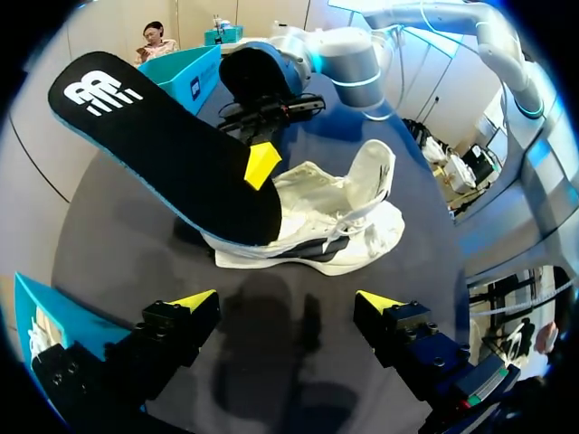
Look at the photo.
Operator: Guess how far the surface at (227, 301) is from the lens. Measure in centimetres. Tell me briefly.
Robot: 22.9 cm, roughly.
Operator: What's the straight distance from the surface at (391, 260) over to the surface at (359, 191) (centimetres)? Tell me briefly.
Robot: They're about 16.8 cm apart.
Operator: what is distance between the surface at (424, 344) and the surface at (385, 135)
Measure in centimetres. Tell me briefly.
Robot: Estimated: 54.6 cm.
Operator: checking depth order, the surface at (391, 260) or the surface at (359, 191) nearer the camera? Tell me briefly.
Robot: The surface at (359, 191), it seems.
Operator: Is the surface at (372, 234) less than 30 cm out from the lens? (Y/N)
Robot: Y.
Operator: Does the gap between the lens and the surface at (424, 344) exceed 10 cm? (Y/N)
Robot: N.
